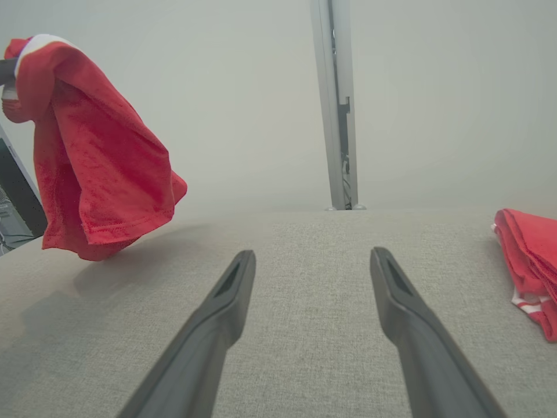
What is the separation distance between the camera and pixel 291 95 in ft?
2.16

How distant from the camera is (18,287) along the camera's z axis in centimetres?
38.6

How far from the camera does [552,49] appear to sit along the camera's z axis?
476 millimetres

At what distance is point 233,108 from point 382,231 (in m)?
0.51

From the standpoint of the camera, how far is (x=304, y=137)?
0.69m

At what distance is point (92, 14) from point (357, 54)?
0.60m

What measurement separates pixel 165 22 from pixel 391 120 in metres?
0.53

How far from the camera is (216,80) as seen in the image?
69.3 centimetres

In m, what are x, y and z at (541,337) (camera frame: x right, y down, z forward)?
(0.185, 0.090, 0.174)

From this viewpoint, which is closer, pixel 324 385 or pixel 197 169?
pixel 324 385

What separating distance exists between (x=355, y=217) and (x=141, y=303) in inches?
10.99

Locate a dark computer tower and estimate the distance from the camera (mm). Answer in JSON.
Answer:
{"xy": [13, 185], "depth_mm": 1552}

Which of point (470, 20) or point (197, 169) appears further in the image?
point (197, 169)

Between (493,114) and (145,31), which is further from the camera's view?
(145,31)

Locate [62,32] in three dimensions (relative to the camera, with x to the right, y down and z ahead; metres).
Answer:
(-0.507, -0.415, 0.735)

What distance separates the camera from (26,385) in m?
0.24

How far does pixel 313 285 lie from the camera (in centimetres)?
27.0

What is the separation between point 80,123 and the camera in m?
0.29
